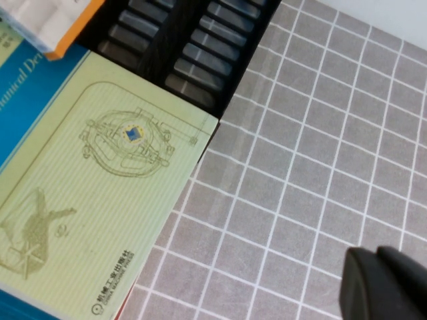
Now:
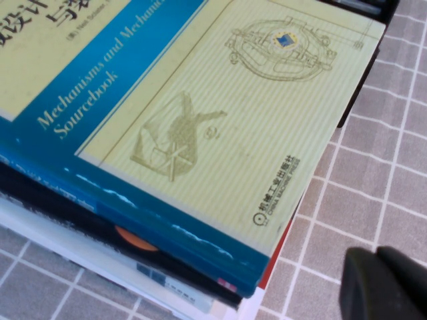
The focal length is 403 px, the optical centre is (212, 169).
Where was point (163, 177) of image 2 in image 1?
[17, 275]
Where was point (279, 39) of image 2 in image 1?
[128, 133]
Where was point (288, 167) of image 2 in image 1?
[124, 260]
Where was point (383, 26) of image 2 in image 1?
[216, 121]
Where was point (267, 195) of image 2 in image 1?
[104, 287]
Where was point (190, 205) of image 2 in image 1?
[40, 300]
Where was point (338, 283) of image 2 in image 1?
[179, 302]
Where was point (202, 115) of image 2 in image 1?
[54, 212]
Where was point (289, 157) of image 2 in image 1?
[125, 251]
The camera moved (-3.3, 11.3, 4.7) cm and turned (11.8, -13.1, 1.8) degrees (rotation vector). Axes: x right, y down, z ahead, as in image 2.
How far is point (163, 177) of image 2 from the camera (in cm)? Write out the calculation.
Same point in image 1: (17, 275)
Lens distortion: small
Without the rotation = (17, 275) rotated by (-11.8, 13.1, -1.8) degrees = (116, 362)
Parallax in y = 362 - 177 = 185 px
Pixels from centre = 362 - 169 = 193 px
Depth = (focal length × move down - pixels from centre × move ahead) / parallax = (403 × 11.3 - 193 × 4.7) / 185 = (4553.9 - 907.1) / 185 = 3646.8 / 185 = 19.7 cm
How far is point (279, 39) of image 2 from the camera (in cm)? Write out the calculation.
Same point in image 1: (128, 133)
Lens distortion: small
Without the rotation = (128, 133) rotated by (-11.8, 13.1, -1.8) degrees = (222, 218)
Parallax in y = 218 - 39 = 179 px
Pixels from centre = 218 - 169 = 49 px
Depth = (focal length × move down - pixels from centre × move ahead) / parallax = (403 × 11.3 - 49 × 4.7) / 179 = (4553.9 - 230.3) / 179 = 4323.6 / 179 = 24.2 cm
